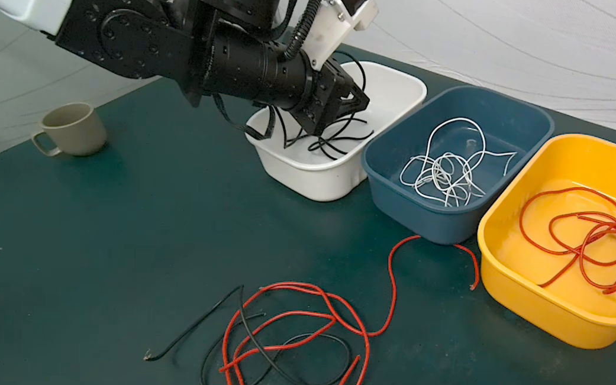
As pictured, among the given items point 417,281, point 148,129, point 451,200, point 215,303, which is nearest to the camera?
point 417,281

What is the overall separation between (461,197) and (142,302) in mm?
378

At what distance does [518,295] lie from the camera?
322 mm

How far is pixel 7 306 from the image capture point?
494 millimetres

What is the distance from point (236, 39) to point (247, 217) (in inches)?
8.41

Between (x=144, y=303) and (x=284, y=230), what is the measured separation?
0.531 ft

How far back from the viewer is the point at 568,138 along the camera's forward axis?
43.4 cm

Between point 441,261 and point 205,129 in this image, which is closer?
point 441,261

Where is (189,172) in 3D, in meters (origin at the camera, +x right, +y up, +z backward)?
(-0.156, 0.022, -0.619)

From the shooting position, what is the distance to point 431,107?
53.8cm

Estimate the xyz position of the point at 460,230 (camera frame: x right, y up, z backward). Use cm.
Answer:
(16.4, -3.8, -40.0)

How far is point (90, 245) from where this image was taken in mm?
542

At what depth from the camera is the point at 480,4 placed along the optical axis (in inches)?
24.71

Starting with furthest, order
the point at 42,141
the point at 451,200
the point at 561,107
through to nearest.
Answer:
the point at 42,141
the point at 561,107
the point at 451,200

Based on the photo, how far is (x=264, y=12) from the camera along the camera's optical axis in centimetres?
37.1

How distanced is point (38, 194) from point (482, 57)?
695 mm

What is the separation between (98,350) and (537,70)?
2.252 feet

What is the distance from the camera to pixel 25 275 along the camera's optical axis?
0.523 meters

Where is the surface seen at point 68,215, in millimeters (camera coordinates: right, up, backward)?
(-290, -32, -590)

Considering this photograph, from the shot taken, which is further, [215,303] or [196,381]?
[215,303]

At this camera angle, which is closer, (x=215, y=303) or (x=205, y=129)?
(x=215, y=303)

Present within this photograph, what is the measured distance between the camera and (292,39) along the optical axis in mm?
409

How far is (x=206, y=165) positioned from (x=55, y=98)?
1.065 feet
